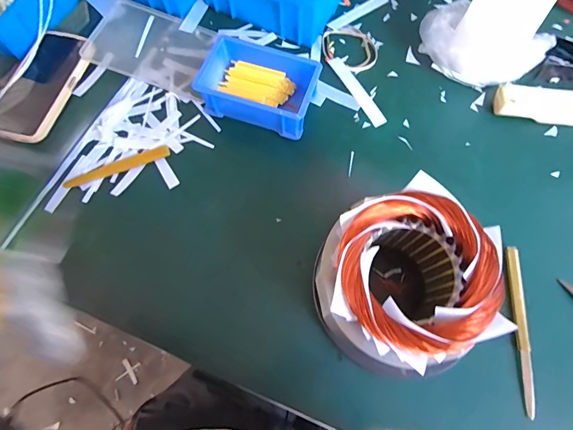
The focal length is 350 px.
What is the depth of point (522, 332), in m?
0.397
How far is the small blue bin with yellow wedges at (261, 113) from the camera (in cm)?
47.4
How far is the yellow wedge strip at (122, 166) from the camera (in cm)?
44.7
